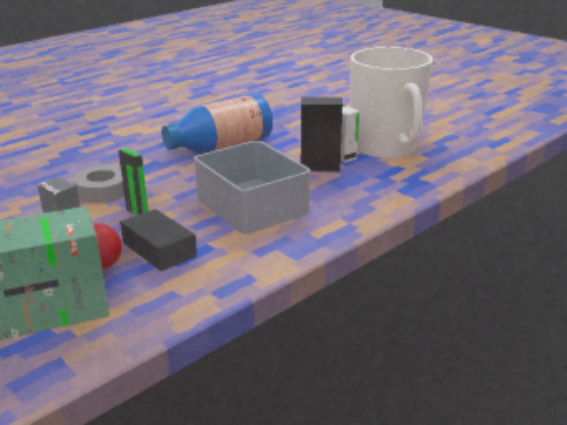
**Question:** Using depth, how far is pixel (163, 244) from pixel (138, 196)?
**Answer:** 104 millimeters.

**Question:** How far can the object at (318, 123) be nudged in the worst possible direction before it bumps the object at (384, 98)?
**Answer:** 36 millimeters.

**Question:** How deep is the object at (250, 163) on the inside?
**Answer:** 45 millimeters.

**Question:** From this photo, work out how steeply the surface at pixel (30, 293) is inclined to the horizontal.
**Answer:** 90°.

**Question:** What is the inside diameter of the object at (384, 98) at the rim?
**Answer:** 90 millimeters.

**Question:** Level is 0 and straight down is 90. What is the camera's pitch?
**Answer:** 28°.

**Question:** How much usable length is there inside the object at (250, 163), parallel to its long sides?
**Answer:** 98 millimeters.

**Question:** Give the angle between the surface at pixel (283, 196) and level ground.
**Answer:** 90°.

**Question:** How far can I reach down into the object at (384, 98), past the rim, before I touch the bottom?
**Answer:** 103 millimeters.

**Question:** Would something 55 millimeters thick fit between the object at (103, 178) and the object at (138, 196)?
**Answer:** No.

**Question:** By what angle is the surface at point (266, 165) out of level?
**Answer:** 90°.

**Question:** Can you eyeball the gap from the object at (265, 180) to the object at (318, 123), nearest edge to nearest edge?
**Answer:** 50 millimeters.

